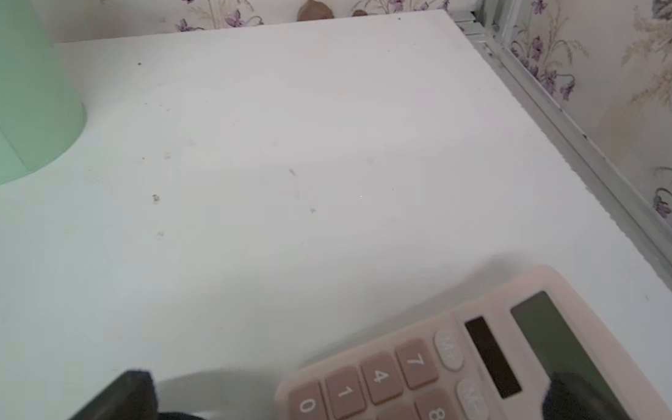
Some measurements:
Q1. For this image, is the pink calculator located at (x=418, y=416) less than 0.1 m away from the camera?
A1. nope

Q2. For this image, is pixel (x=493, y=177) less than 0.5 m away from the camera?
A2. yep

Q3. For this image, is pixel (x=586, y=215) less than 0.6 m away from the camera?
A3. yep

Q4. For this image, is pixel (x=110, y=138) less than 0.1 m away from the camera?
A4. nope

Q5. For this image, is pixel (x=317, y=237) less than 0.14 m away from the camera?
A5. nope

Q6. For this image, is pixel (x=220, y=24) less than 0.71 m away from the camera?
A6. yep

